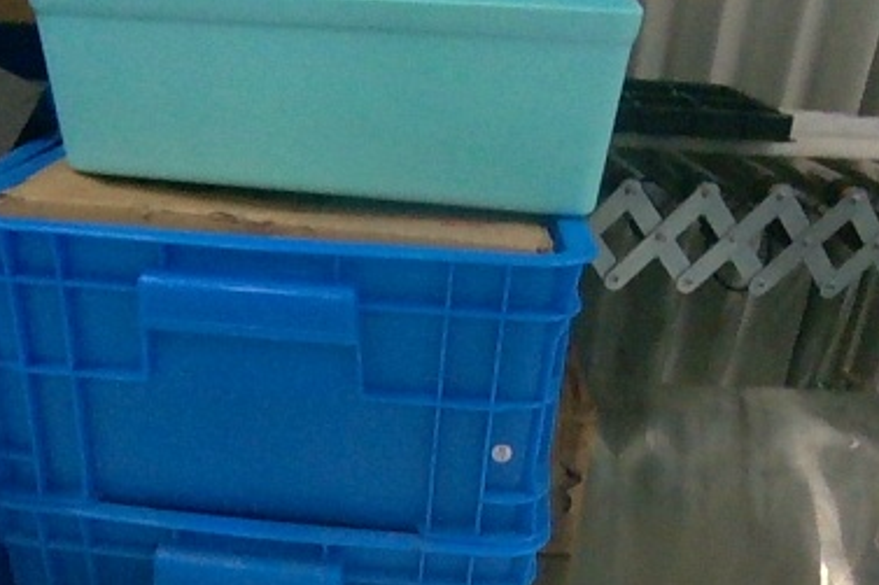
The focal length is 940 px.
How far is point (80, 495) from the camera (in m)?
0.509
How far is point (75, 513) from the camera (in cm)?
50.5
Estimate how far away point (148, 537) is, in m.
0.516
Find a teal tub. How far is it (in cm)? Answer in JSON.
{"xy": [276, 80], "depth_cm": 48.0}
